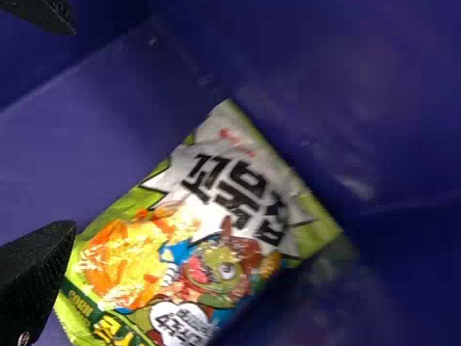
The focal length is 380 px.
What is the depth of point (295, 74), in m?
0.292
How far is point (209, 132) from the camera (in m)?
0.366
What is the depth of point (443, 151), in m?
0.235
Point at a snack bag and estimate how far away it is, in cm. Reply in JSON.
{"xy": [202, 233], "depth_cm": 31.3}
